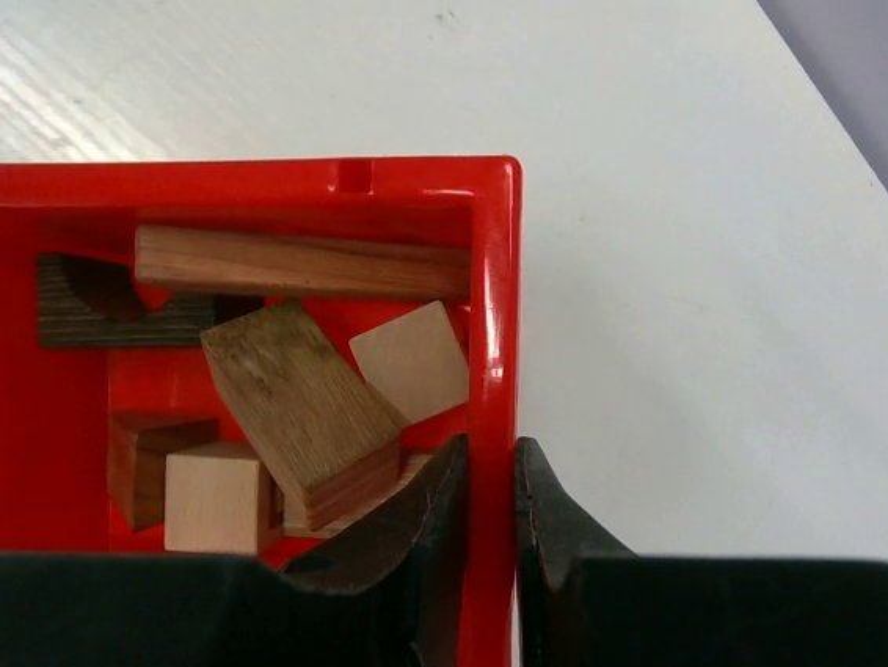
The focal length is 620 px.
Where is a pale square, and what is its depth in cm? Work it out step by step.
Location: (411, 361)
Endpoints: (394, 319), (435, 414)
Apparent span = √((435 − 394)² + (414 − 319)²) = 103 px
Physical span ≈ 3.4 cm
Depth = focal length × physical span / apparent span = 620 × 3.4 / 103 = 20.5 cm
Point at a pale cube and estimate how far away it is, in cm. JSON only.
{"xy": [217, 495], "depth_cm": 19.1}
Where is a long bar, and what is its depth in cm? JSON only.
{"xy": [300, 262], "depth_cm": 16.5}
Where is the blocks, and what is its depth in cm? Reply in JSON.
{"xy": [300, 410], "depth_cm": 18.3}
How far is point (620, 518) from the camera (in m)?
0.302
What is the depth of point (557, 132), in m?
0.281
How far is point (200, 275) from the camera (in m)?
0.158
